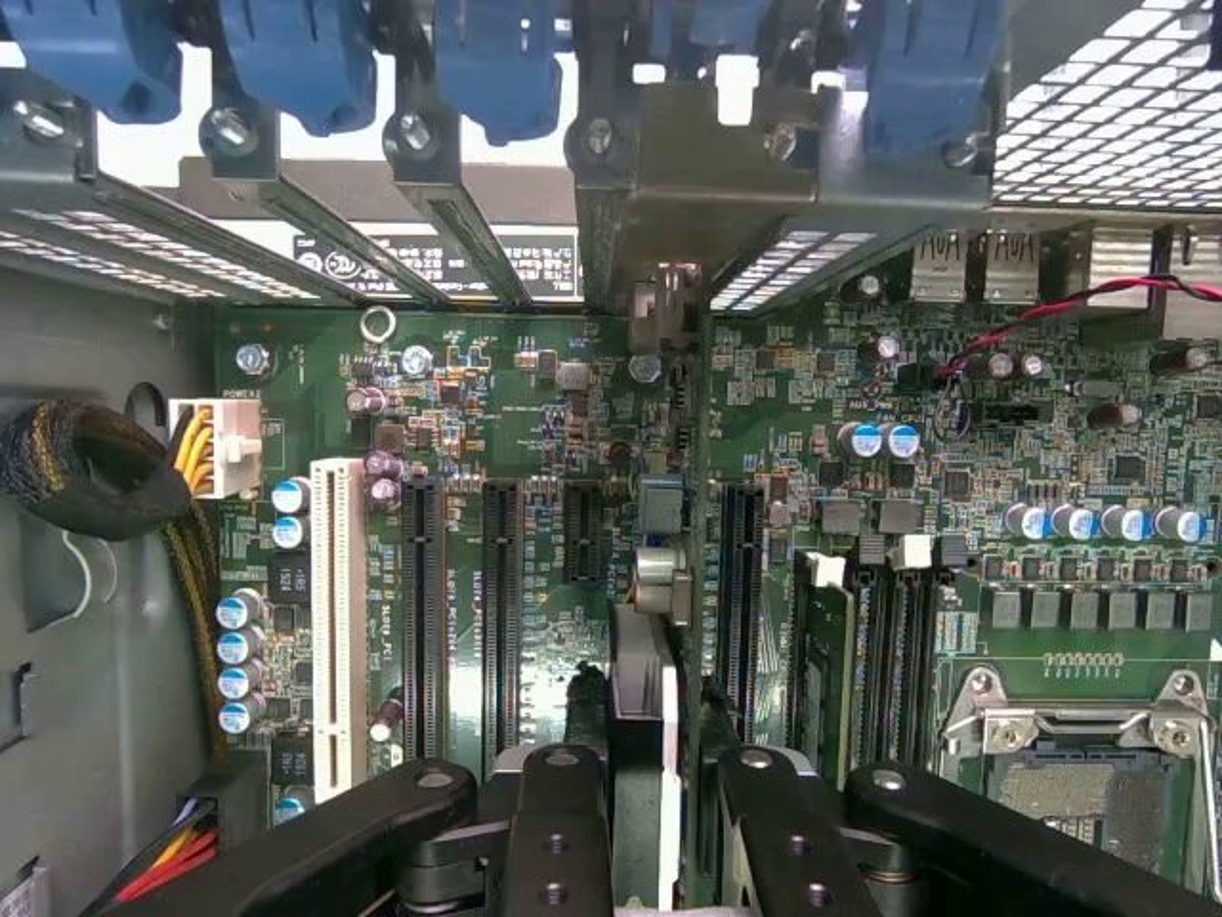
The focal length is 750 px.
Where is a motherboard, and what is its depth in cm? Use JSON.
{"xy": [961, 583], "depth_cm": 20.0}
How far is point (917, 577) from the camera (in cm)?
19.3
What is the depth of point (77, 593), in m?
0.151
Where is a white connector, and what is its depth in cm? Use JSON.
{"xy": [235, 459], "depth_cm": 17.6}
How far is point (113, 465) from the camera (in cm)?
14.6
